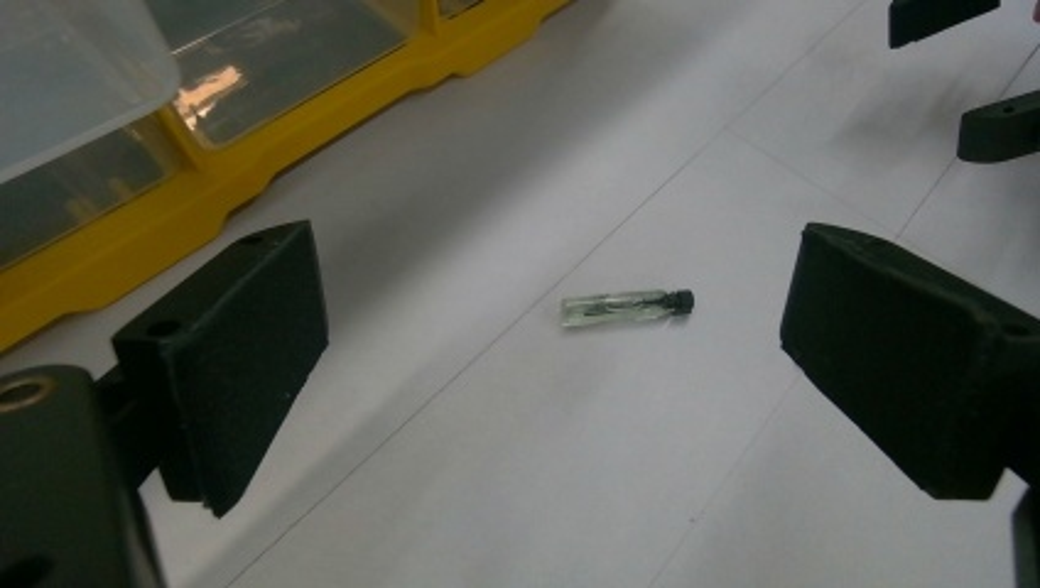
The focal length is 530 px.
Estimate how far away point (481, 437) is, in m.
0.18
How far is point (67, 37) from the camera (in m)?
0.09
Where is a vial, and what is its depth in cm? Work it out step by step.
Pixel: (626, 305)
Endpoints: (559, 313), (691, 302)
Size in the image = sqrt((691 - 559)^2 + (313 - 302)^2) = 132 px
Physical size: about 5.1 cm
Depth = focal length * physical size / size in the image = 530 * 5.1 / 132 = 20.5 cm
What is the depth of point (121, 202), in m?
0.20
